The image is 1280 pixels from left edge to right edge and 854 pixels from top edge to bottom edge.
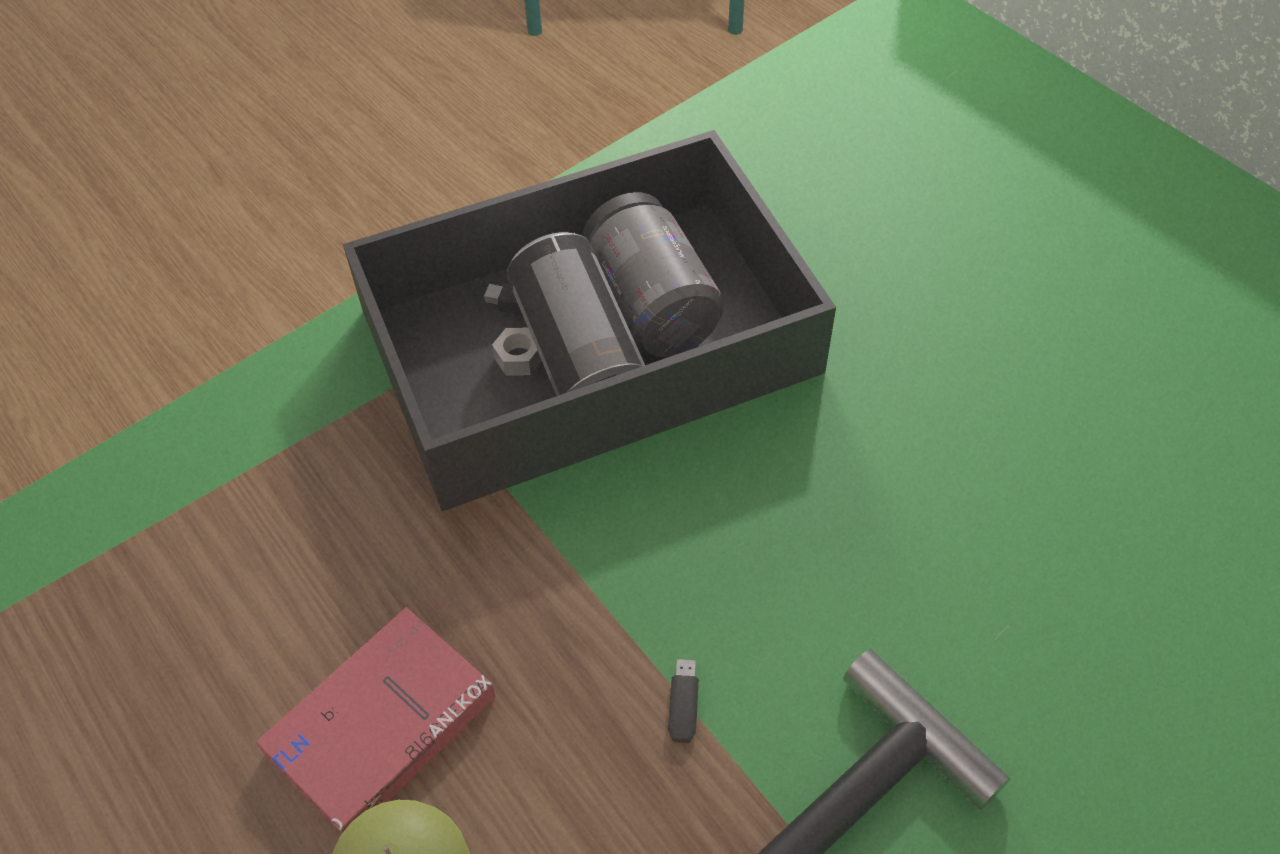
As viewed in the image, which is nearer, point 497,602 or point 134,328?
point 497,602

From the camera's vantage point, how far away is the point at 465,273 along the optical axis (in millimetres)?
988

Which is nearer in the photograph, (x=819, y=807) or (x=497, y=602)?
(x=819, y=807)

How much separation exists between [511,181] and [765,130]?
1.126 metres

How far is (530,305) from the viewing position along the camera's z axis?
2.943 feet

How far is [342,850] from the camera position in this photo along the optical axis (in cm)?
68.0

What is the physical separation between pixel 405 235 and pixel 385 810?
0.427 meters

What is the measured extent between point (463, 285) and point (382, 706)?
1.181 ft

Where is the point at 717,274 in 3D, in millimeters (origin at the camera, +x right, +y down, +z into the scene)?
(61, -120, 996)

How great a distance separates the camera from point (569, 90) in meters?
2.294

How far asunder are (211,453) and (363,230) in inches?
49.17

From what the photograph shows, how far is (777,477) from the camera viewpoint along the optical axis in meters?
0.888

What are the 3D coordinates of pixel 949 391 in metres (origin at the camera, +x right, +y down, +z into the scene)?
(0.228, -0.026, 0.929)

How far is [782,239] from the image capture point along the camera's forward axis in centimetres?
91.8

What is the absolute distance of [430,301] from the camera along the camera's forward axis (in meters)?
0.984

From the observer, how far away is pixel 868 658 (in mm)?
778

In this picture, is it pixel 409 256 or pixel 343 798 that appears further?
pixel 409 256
